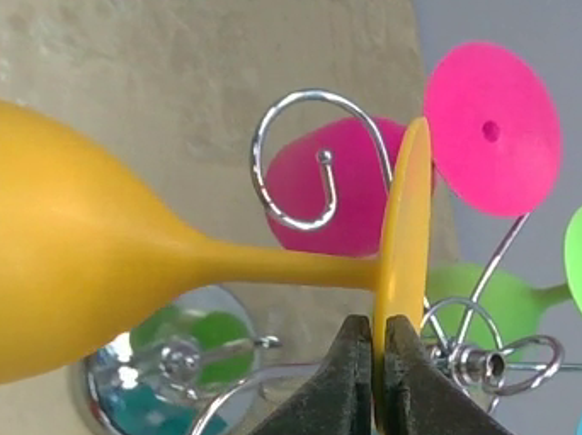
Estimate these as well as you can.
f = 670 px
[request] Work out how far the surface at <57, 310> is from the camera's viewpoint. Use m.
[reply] 0.161 m
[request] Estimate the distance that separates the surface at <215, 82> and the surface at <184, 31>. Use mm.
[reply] 49 mm
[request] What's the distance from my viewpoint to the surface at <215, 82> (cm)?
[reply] 60.5 cm
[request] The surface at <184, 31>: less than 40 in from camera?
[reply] yes
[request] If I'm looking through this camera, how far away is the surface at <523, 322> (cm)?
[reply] 34.4 cm
